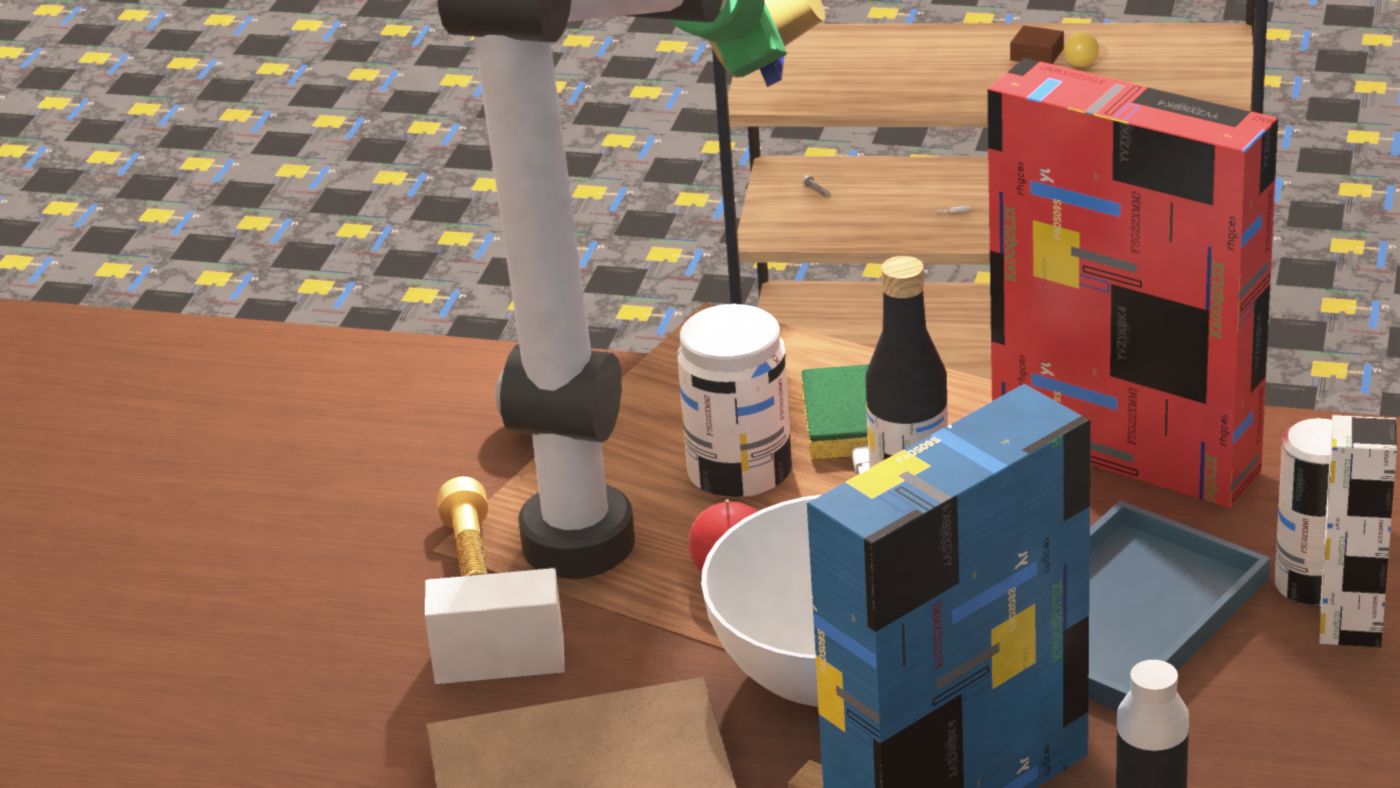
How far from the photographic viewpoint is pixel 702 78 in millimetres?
4845

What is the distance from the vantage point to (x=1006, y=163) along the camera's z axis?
2.175 metres

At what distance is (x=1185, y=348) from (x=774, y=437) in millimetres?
320

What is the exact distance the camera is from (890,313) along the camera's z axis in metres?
2.109

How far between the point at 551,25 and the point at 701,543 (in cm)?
42.5

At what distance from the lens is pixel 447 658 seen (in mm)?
2098

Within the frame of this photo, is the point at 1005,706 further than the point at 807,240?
No

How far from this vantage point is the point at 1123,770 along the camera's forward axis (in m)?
1.926

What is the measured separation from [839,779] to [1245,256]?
504 millimetres

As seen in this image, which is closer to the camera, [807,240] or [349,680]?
[349,680]

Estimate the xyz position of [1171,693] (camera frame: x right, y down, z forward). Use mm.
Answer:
(304, 193, 1890)

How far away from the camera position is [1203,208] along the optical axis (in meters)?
2.093

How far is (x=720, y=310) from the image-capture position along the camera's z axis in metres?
2.253

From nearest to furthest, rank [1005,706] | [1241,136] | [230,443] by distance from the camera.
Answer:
1. [1005,706]
2. [1241,136]
3. [230,443]

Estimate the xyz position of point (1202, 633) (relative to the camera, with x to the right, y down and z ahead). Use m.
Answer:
(0.357, 0.170, 2.082)

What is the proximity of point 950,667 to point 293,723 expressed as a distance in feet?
1.665

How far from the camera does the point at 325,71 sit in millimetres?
4958

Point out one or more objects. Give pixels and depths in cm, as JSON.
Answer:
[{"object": "box", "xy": [1357, 530], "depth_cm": 202.1}]
